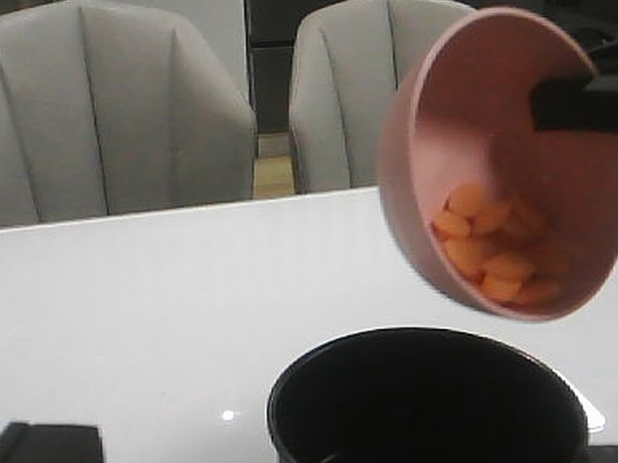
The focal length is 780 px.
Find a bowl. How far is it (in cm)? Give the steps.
Position in the image: (459, 131)
Opposite edges: (468, 304), (548, 21)
Span in the image = √((548 − 468)² + (304 − 21)²) = 294 px
Actual span ≈ 13.1 cm
Depth = focal length × actual span ÷ span in the image = 780 × 13.1 ÷ 294 = 34.8 cm
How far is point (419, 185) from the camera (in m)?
0.348
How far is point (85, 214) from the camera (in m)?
1.245
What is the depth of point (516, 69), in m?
0.358
